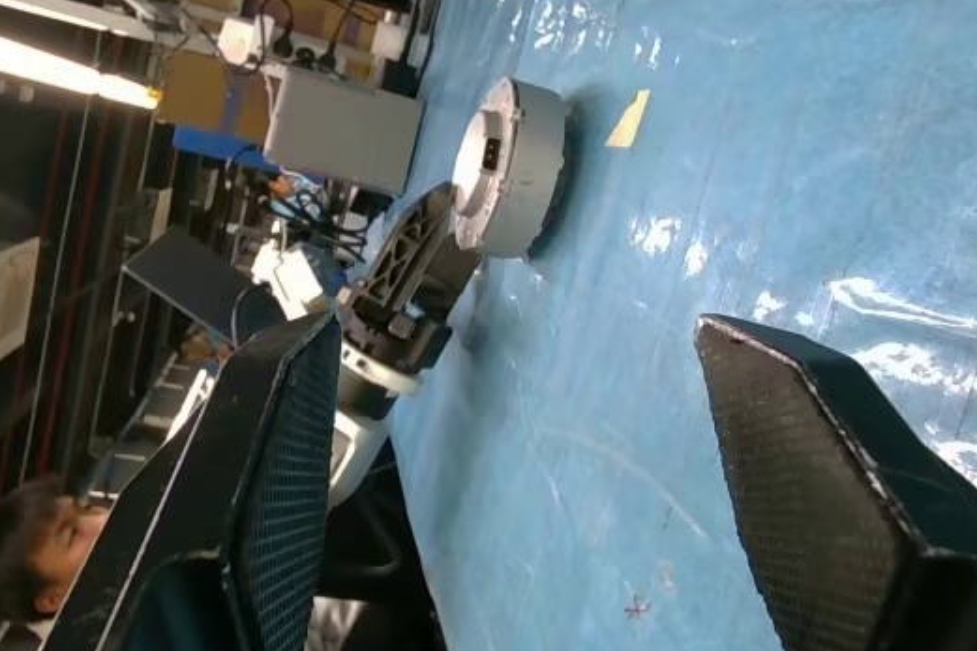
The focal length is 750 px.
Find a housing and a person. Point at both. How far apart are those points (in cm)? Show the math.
Housing: pixel (511, 166), depth ≈ 33.2 cm
Person: pixel (34, 550), depth ≈ 100.2 cm
Difference in the image plane ≈ 71.9 cm
Depth difference = 100.2 - 33.2 = 67.0 cm
Total distance = √(difference in the image plane² + depth difference²) = √(71.9² + 67.0²) = 98.3 cm
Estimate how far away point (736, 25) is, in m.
0.244
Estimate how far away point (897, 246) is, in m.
0.159
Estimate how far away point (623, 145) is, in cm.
30.4
